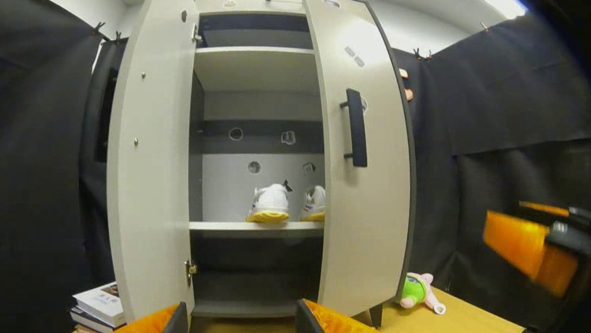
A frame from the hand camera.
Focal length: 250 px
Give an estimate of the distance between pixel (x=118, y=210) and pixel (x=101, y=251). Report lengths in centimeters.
roughly 84.5cm
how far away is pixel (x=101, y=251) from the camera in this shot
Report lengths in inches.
roughly 27.7in
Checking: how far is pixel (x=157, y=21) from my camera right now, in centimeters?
roughly 27.8cm
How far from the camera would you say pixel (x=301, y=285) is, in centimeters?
roughly 55.4cm
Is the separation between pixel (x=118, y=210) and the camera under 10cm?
no
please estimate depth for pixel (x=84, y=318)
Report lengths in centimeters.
roughly 29.7cm
